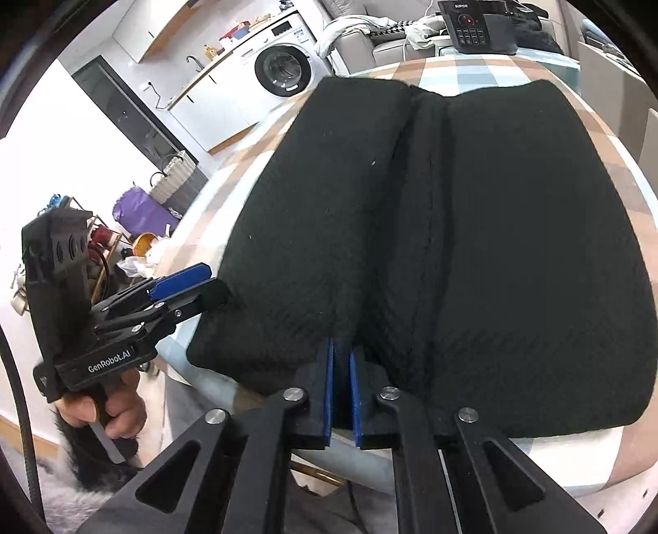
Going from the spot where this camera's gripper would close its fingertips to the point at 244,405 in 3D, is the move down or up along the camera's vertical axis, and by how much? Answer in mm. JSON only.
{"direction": "down", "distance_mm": 49}

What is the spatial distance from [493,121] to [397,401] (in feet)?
0.80

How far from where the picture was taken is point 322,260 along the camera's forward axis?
6.57 inches

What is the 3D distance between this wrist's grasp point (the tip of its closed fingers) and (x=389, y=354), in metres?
0.02

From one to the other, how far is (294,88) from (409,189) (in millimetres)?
2053

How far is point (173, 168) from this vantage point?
121.8 centimetres

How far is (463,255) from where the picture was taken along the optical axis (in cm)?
14.1

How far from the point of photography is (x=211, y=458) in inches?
1.99

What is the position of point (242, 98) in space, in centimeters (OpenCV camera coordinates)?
(-95.1, -181.8, 182.7)

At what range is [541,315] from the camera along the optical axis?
0.10 meters

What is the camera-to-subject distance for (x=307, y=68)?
1.34 meters

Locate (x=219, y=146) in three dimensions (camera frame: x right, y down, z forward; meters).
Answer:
(-1.500, -1.743, 2.550)

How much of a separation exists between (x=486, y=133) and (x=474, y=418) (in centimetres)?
22.2

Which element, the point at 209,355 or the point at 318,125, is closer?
the point at 209,355

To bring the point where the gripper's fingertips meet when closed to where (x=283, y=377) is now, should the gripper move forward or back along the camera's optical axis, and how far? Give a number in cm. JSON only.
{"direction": "forward", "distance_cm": 2.4}

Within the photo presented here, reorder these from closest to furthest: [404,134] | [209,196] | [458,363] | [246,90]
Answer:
[458,363] < [404,134] < [209,196] < [246,90]

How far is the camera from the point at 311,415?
2.89 inches

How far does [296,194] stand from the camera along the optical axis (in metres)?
0.20

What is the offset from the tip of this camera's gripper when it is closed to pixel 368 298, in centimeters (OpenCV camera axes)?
(1.5, -3.0, 1.9)

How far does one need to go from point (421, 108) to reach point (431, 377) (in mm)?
248

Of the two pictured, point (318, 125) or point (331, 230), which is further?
point (318, 125)

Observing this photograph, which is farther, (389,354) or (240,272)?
(240,272)

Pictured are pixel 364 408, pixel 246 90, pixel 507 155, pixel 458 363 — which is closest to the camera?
pixel 364 408

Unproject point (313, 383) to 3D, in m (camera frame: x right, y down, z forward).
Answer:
(-0.010, 0.036, 0.090)

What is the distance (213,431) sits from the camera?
60 mm

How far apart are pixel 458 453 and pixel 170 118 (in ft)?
12.11

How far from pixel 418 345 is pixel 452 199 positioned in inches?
4.14
